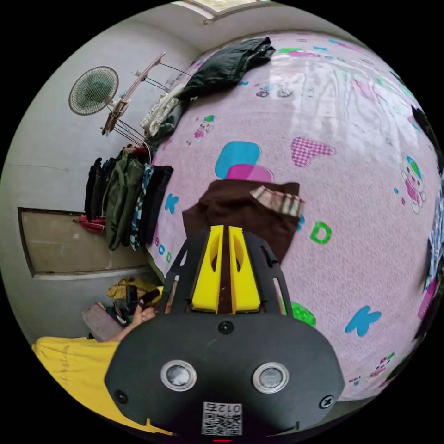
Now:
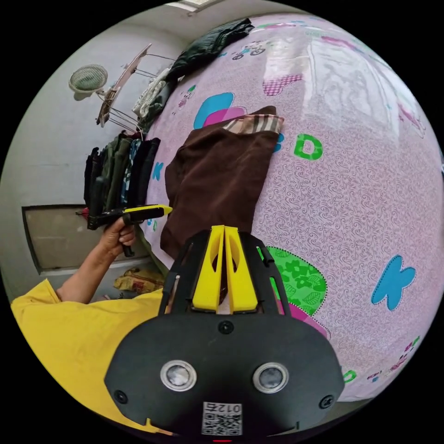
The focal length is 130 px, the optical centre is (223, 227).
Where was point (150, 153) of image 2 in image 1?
[162, 182]
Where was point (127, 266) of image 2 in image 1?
[122, 275]
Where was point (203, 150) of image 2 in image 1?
[230, 208]
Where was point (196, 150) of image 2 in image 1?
[223, 206]
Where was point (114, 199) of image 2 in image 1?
[125, 227]
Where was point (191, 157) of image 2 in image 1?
[217, 212]
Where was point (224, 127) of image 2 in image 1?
[253, 194]
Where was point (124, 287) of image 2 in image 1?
[118, 296]
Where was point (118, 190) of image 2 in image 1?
[129, 218]
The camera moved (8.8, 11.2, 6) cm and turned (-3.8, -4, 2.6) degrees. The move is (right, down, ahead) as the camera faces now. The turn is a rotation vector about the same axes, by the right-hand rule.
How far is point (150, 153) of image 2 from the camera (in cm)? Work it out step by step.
Same point in image 1: (162, 182)
Lens distortion: too large to triangulate
Estimated depth ~ 50.4 cm
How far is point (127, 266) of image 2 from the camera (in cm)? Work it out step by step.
Same point in image 1: (122, 275)
Lens distortion: too large to triangulate
Estimated depth ~ 181.1 cm
